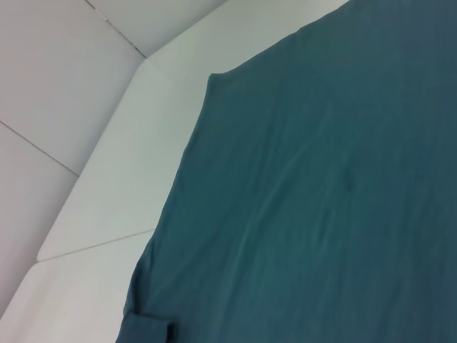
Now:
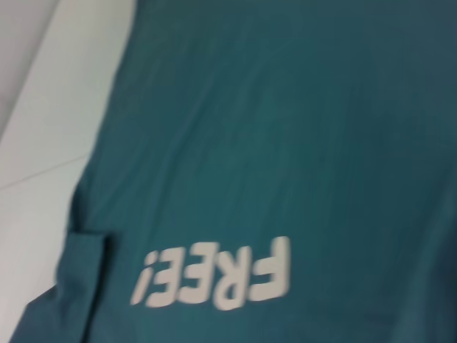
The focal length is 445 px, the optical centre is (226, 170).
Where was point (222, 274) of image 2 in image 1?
out of view
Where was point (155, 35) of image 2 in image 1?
[231, 112]
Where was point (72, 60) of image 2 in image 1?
[142, 134]
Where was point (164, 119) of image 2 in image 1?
[240, 196]
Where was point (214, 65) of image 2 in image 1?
[298, 143]
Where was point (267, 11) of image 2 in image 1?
[360, 90]
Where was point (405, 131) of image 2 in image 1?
out of view
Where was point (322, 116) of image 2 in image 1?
[443, 204]
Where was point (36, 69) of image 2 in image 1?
[105, 142]
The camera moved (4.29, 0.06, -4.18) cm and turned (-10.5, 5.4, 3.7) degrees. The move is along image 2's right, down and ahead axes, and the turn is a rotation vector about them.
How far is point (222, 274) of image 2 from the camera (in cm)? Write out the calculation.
In image 1: out of view, so can't triangulate
Estimated depth ~ 37.5 cm
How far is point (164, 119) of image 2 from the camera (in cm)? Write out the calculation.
In image 1: (240, 196)
Lens distortion: small
Corrected for the turn = (240, 196) rotated by (10.5, -5.4, -3.7) degrees = (197, 115)
Shift in x = 197 - 164 = 33 px
Pixels from centre = 197 - 226 = -29 px
Depth = (focal length * move right - pixels from centre * move ahead) / shift = (445 * 4.29 - (-29) * (-4.18)) / 33 = (1909.05 - 121.22) / 33 = 1787.83 / 33 = 54.2 cm
